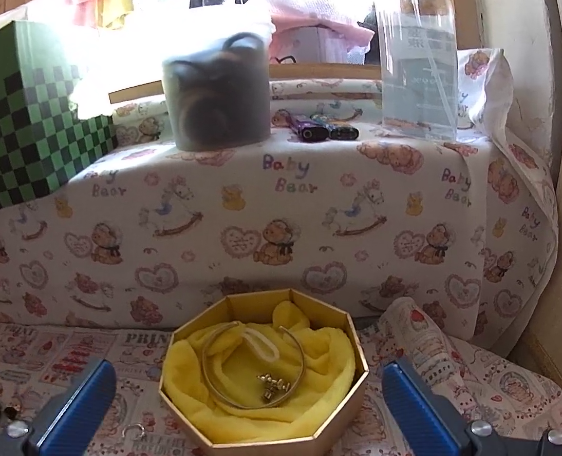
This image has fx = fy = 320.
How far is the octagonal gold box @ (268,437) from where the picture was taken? 5.3 inches.
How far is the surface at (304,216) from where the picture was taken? 8.8 inches.
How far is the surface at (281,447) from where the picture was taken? 4.8 inches.
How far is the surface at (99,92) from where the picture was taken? 9.7 inches.
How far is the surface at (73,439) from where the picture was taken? 2.3 inches.
